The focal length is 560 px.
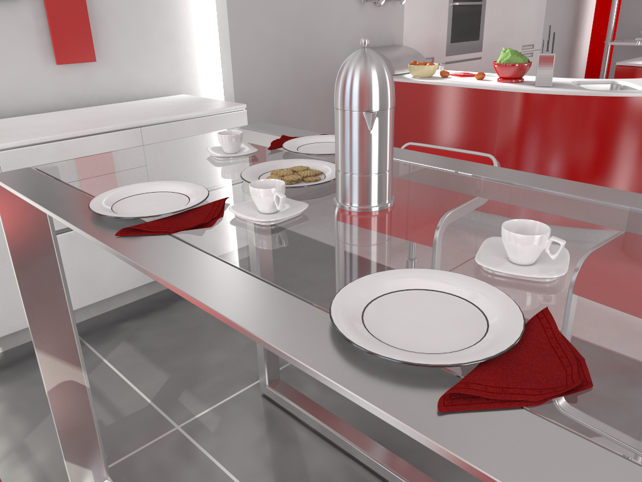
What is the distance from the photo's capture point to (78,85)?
2.94 metres

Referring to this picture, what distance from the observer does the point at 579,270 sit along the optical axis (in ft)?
2.44

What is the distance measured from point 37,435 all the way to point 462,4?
175 inches

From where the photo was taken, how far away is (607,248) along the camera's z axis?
0.81 m

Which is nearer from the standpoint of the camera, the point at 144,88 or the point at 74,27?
the point at 74,27

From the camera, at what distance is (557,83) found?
3349 millimetres

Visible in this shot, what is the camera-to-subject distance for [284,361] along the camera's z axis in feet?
7.47

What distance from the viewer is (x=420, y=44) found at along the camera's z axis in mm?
4522

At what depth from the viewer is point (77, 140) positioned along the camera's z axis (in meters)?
2.34

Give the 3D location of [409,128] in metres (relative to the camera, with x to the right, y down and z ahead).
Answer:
(0.60, -0.77, 3.80)

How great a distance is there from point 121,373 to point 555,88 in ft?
8.83

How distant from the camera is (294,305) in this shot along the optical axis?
68cm

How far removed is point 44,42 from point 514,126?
2.58 m

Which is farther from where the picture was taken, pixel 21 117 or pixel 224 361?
pixel 21 117

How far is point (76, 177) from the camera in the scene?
4.02 feet

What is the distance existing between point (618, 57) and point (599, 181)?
410cm

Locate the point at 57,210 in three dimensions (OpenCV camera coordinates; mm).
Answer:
(-486, -56, 1025)

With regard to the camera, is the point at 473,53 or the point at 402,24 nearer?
the point at 402,24

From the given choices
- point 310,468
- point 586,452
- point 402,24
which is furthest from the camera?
point 402,24

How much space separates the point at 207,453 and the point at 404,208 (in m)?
1.23

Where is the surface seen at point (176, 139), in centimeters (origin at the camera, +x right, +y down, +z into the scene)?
(-41, -29, 157)

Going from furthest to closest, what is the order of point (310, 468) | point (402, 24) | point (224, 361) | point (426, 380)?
1. point (402, 24)
2. point (224, 361)
3. point (310, 468)
4. point (426, 380)

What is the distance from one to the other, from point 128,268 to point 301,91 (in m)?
1.76
